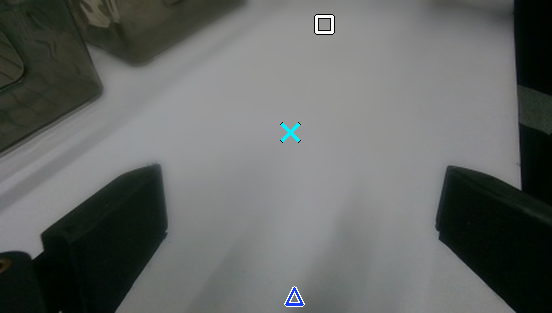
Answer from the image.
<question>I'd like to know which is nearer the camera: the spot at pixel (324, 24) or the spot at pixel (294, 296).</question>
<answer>spot at pixel (294, 296)</answer>
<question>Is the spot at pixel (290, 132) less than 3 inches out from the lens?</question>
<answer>No.</answer>
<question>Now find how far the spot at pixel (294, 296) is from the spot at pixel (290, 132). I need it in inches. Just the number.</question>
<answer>3.8</answer>
